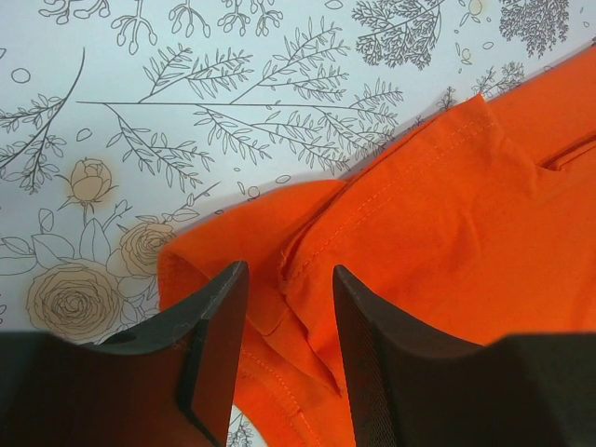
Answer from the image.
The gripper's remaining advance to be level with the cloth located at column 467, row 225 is 6.1 cm.
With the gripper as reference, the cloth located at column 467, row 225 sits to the right.
